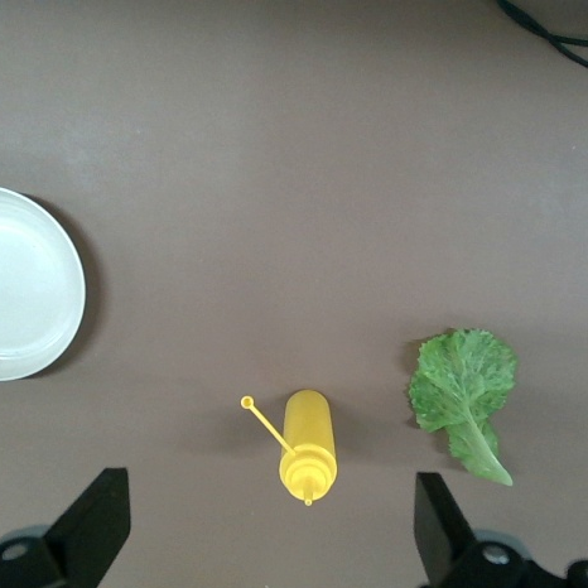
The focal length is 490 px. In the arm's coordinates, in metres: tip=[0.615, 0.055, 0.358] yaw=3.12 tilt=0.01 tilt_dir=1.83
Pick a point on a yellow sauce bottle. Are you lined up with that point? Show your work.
Yellow sauce bottle: at (309, 467)
Going straight down, the gripper lands at: (293, 317)
Offset right in the picture ≈ 0.013 m
Offset up in the picture ≈ -0.098 m
Picture right, in the arm's axes = (cos(yaw), sin(yaw)) = (cos(3.12), sin(3.12)) = (-1.000, 0.022)
Picture up, in the arm's axes = (-sin(yaw), cos(yaw)) = (-0.022, -1.000)
Move = offset right × picture right + offset up × picture up = 0.013 × (-1.000, 0.022) + (-0.098) × (-0.022, -1.000) = (-0.011, 0.098) m
Target = tip + move = (0.615, 0.055) + (-0.011, 0.098) = (0.604, 0.153) m
Length of the move = √((-0.011)² + 0.098²) = 0.099 m
Lined up (within 0.02 m)? 0.099 ≥ 0.02, so no
